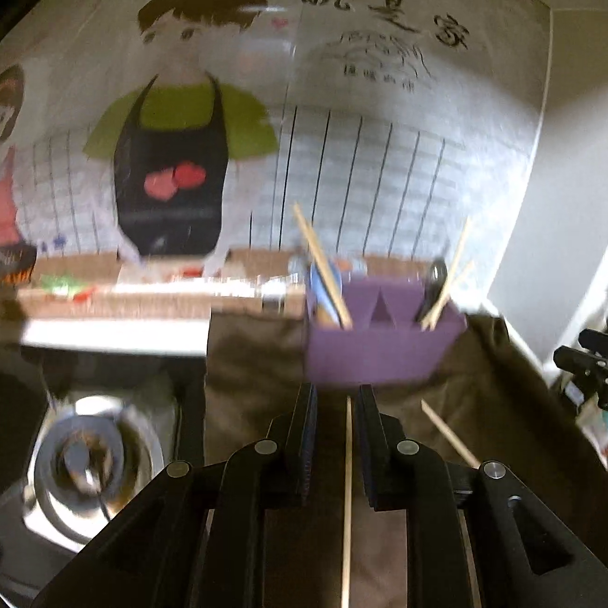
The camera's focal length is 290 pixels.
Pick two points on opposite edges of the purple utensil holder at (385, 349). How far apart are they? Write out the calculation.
Physical size ≈ 13.3 cm
Opposite edges: (386, 279), (386, 383)
Size in pixels = 383 − 279 = 104 px
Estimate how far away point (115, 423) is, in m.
0.235
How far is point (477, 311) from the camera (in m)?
0.504
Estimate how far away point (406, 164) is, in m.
0.341
